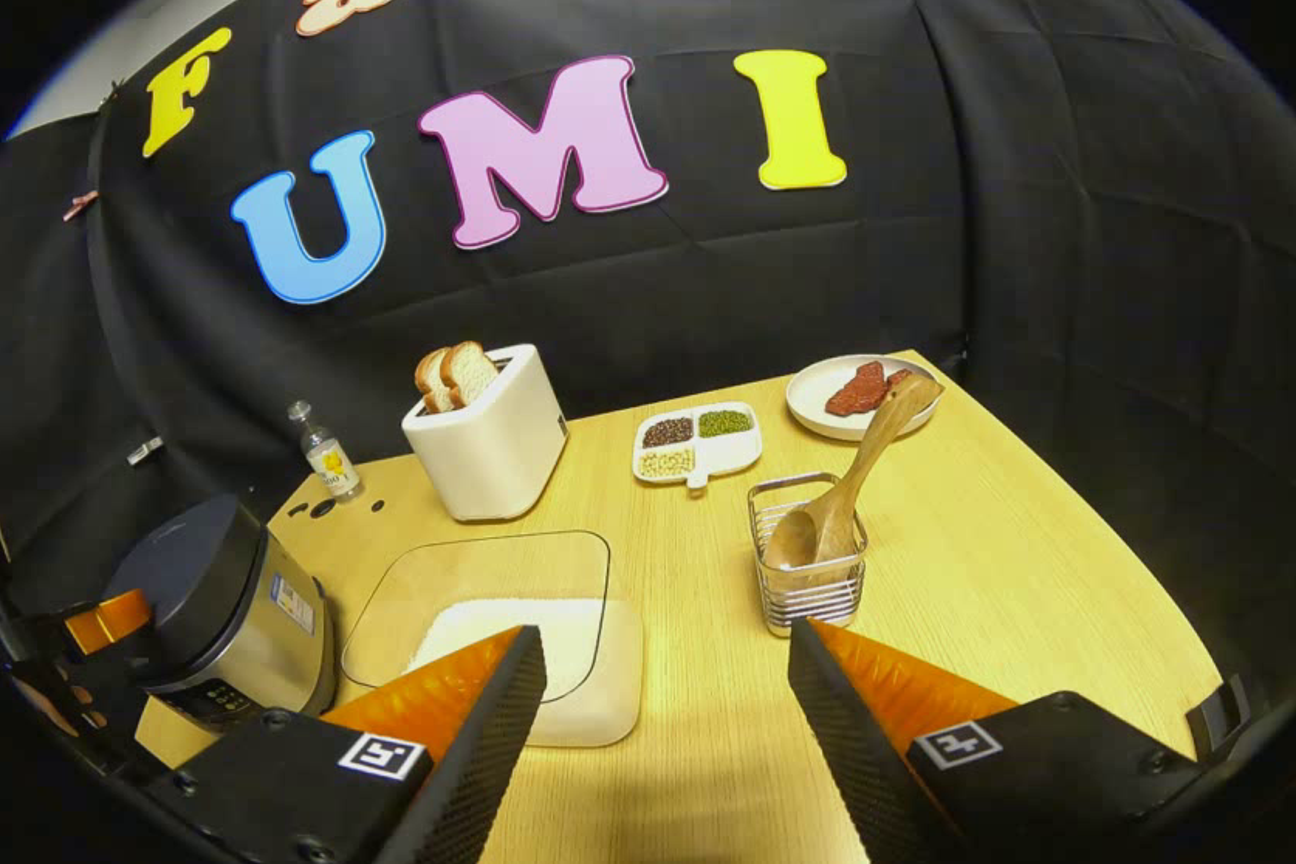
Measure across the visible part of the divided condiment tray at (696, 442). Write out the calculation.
Physical size ≈ 16.6 cm
Edges: (631, 459), (761, 435)
Apparent size = sqrt((761 - 631)^2 + (459 - 435)^2) = 132 px
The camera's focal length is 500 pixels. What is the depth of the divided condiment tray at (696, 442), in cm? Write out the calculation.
Depth = focal length * physical size / apparent size = 500 * 16.6 / 132 = 62.9 cm
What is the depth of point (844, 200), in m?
0.775
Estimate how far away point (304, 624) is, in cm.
33.9
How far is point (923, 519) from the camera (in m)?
0.421
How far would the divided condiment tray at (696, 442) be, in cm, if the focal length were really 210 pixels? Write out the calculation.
Depth = focal length * physical size / apparent size = 210 * 16.6 / 132 = 26.4 cm
